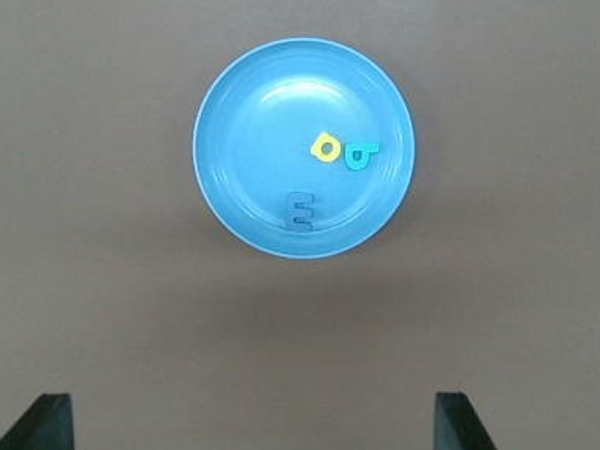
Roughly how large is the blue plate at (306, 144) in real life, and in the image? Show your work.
Real size ≈ 19.7 cm
Edges: (193, 148), (413, 148)
Size in the image = 413 − 193 = 220 px
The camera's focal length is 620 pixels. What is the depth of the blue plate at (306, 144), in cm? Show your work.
Distance from the camera = focal length × real size ÷ size in the image = 620 × 19.7 ÷ 220 = 55.5 cm
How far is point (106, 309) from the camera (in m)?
0.599
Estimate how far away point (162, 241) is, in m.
0.587
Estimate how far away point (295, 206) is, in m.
0.571
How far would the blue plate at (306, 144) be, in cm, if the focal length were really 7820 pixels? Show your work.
Distance from the camera = focal length × real size ÷ size in the image = 7820 × 19.7 ÷ 220 = 700.2 cm
